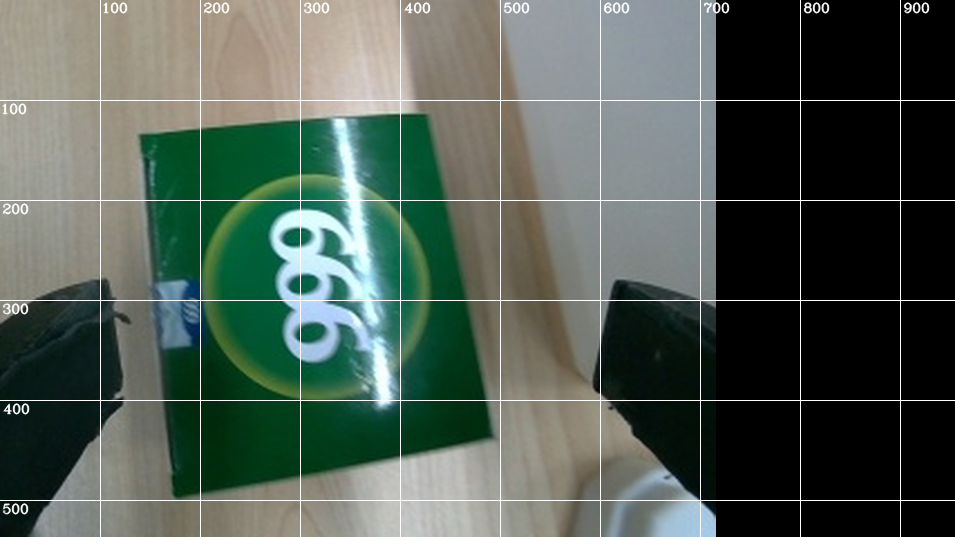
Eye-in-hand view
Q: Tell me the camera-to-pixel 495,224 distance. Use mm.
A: About 213 mm from the camera.
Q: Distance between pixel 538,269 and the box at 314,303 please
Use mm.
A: Estimated: 132 mm.
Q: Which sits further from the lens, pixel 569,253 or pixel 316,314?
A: Pixel 569,253, it's more distant.
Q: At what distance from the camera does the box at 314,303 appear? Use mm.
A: About 114 mm from the camera.
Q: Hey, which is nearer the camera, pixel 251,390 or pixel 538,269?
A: Going with pixel 251,390.
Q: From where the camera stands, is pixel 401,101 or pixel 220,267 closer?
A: Pixel 220,267 sits closer.
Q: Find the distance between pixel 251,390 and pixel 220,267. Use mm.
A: Straight line: 29 mm.
